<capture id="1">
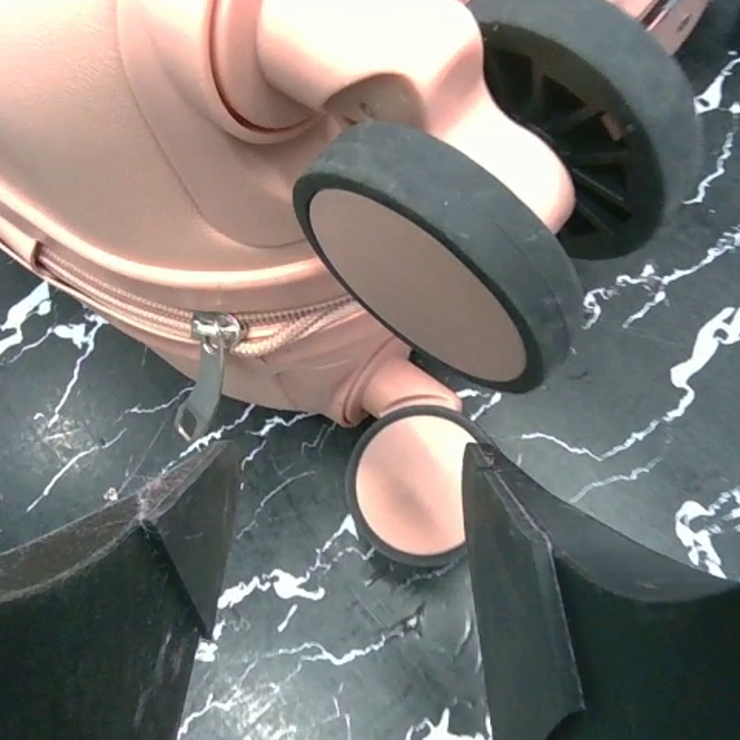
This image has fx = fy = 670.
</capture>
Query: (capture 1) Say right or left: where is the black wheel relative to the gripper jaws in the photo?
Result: Right.
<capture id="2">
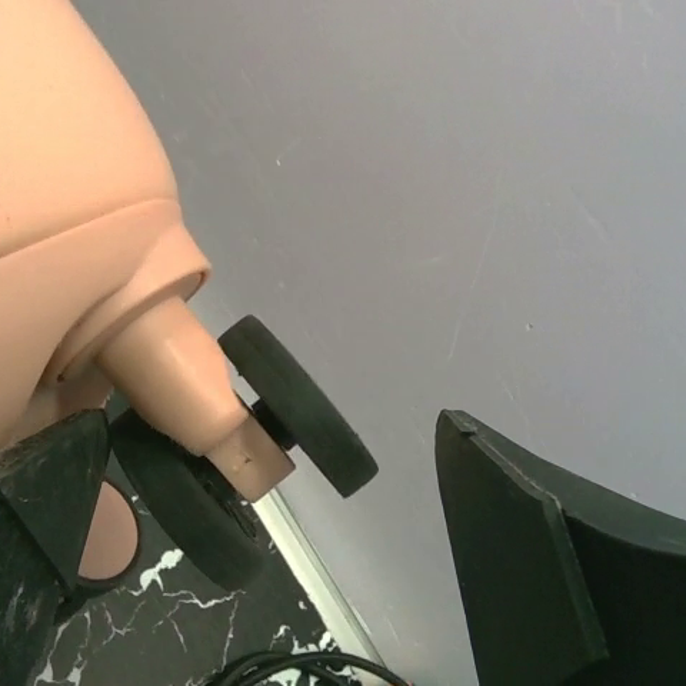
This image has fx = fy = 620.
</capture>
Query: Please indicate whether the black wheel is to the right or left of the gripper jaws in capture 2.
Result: Left.
